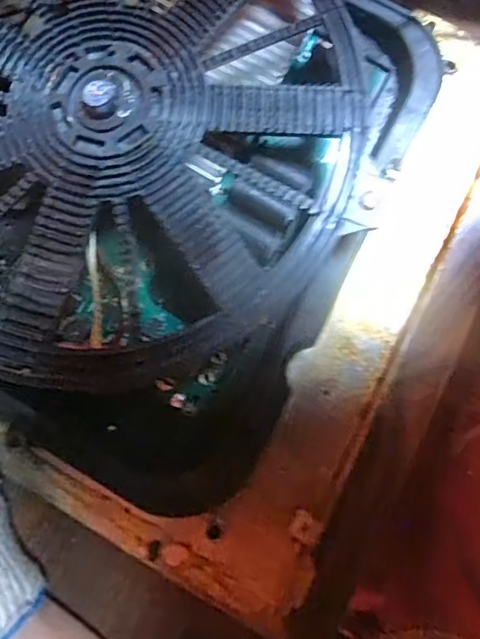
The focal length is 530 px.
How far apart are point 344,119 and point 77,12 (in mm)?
136

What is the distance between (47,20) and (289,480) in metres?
0.251

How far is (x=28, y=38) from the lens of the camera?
227mm

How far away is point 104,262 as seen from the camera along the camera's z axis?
283 mm

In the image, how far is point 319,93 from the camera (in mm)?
224

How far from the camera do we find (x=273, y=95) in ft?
0.740

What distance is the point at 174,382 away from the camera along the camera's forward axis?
0.289 m

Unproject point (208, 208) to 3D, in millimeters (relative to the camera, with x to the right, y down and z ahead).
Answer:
(-13, -50, 229)

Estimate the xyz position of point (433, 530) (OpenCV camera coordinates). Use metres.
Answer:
(0.108, 0.105, 0.335)

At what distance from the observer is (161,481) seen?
279 mm

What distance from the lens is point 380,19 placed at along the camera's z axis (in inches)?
10.50

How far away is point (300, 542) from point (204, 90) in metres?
0.215

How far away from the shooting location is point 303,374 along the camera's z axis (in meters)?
0.300

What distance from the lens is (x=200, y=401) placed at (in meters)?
0.287

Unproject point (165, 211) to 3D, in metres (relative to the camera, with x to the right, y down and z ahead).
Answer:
(-0.031, -0.048, 0.229)

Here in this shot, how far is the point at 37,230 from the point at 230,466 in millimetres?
153
